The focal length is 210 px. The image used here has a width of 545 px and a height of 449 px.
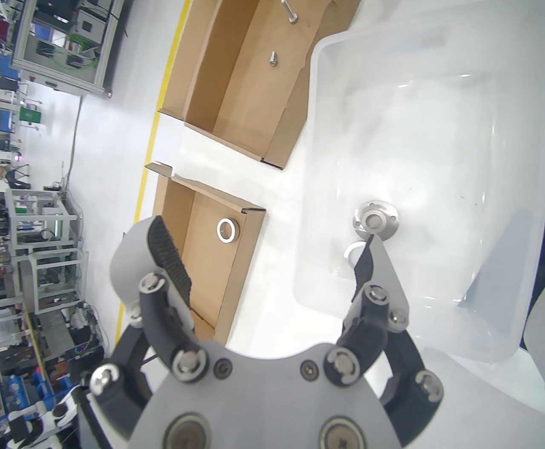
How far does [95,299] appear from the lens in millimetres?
2924

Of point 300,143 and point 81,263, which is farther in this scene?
point 81,263

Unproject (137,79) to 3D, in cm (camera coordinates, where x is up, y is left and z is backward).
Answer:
(147.4, 127.5, -192.4)

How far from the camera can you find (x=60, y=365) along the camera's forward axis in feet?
10.695

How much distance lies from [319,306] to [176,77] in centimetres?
63.9

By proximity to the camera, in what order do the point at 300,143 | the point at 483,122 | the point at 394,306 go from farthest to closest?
the point at 300,143 > the point at 483,122 > the point at 394,306

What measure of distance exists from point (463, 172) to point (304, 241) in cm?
19.8

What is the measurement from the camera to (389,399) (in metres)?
0.063

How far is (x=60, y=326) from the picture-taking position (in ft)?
9.647

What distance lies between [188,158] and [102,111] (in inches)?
115.21

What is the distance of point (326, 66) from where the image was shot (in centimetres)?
22.6

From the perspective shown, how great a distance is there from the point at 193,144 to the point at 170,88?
207 millimetres

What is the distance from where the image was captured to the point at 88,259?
2947 mm

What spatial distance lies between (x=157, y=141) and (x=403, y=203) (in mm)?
2069

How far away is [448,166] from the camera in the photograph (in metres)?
0.227

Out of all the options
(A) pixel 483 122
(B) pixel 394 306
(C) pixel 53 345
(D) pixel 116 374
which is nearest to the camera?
(D) pixel 116 374

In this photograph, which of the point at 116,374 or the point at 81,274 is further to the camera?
the point at 81,274

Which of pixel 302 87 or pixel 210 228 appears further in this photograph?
pixel 210 228

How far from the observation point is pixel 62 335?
2838 mm

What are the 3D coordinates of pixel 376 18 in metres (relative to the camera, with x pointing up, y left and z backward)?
(0.289, -0.153, -0.254)

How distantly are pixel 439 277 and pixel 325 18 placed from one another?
35.0 cm

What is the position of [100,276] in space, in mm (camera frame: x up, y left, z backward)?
(-687, 2317, -2745)

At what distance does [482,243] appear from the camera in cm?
21.2
